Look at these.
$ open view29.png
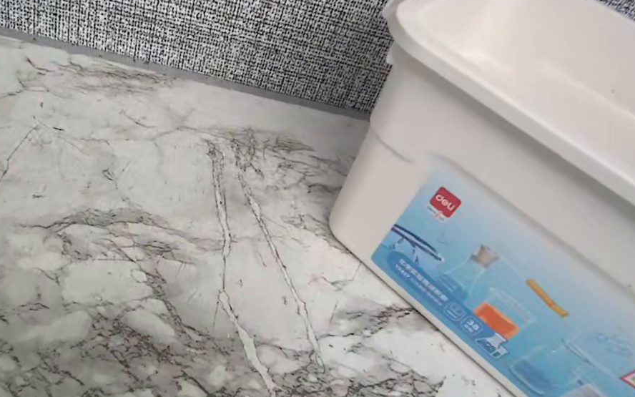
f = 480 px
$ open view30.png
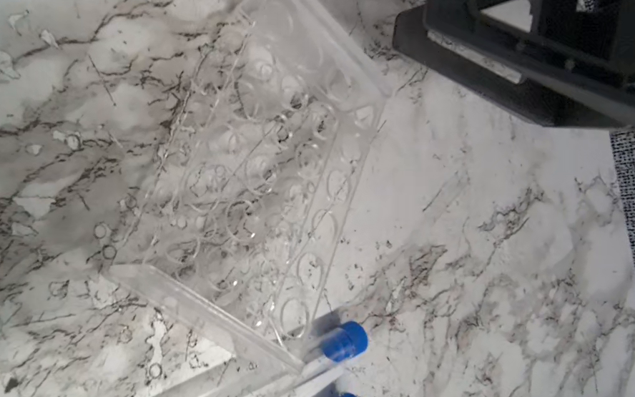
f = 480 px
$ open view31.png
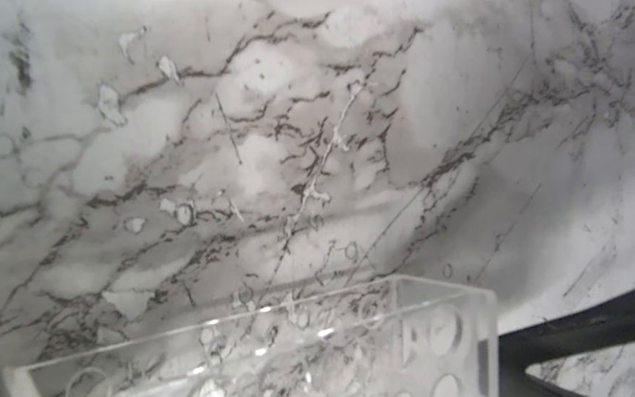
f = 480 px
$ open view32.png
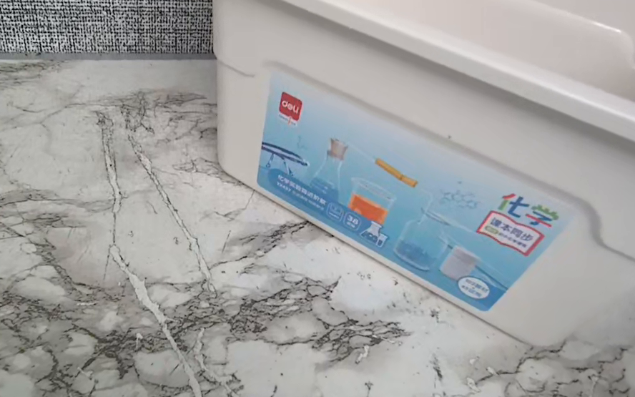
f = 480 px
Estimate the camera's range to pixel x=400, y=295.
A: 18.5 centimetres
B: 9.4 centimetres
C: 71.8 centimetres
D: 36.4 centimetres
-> D
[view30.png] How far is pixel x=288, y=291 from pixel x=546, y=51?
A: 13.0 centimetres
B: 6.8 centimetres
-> A
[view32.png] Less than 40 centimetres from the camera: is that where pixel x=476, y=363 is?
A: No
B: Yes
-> B
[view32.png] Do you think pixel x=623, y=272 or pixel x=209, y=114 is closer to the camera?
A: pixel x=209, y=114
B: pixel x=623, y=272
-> B
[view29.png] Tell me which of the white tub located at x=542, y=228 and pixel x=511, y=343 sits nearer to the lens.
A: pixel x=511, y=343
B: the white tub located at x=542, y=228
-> B
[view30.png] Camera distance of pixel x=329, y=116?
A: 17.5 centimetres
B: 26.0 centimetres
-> B
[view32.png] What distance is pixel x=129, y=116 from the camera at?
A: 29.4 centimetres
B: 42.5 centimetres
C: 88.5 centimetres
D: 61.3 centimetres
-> B
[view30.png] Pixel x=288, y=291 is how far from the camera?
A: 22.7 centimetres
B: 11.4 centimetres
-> A
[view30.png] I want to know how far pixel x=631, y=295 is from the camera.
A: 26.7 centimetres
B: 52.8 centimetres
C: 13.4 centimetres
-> B
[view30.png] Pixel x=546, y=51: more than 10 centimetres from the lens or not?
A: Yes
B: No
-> A
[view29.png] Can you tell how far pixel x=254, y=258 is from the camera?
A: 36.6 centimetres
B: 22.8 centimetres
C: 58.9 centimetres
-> A
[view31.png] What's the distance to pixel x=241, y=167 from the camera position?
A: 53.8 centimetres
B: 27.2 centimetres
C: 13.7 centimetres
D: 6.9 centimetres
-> C
